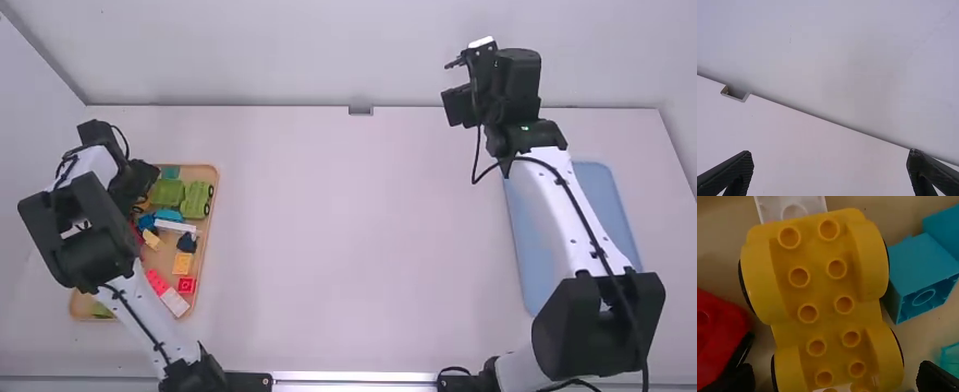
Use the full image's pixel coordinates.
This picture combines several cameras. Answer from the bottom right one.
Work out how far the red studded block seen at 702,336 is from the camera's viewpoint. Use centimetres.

9.1

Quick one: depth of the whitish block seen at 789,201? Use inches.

3.7

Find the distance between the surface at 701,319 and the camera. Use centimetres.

9.3

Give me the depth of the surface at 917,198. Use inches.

4.3

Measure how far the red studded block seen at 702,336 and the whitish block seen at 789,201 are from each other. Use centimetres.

7.6

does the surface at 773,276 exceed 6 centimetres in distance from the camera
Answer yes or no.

Yes

